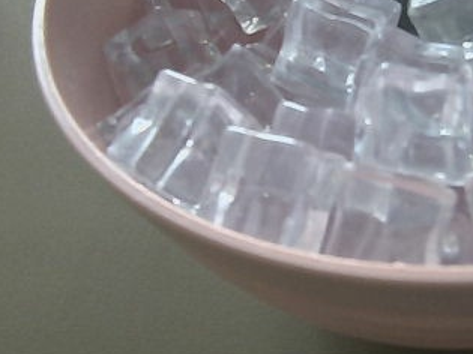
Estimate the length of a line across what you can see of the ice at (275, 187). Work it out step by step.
Physical size ~ 3.4 cm
Edges: (212, 169), (332, 205)
Size in pixels = sqrt((332 - 212)**2 + (205 - 169)**2) = 125 px
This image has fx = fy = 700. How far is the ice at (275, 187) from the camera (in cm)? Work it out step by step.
Distance from the camera = focal length * physical size / size in pixels = 700 * 3.4 / 125 = 19.0 cm
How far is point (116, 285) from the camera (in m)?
0.259
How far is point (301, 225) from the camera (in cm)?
18.1
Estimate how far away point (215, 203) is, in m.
0.183
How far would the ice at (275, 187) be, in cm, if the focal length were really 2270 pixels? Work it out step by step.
Distance from the camera = focal length * physical size / size in pixels = 2270 * 3.4 / 125 = 61.7 cm
